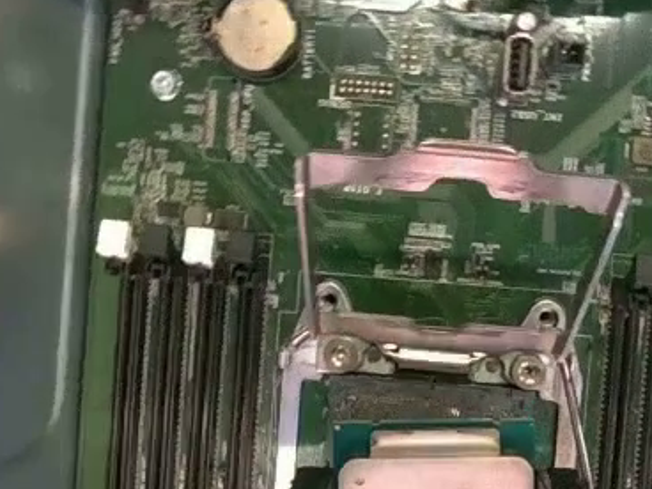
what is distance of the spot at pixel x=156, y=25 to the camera That's 185 millimetres.
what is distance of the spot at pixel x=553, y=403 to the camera That's 174 millimetres.
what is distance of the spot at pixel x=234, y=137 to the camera That's 183 millimetres.
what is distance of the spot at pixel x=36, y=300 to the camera That's 170 millimetres.
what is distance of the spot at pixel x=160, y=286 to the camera That's 183 millimetres.
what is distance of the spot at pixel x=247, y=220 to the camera That's 184 millimetres.
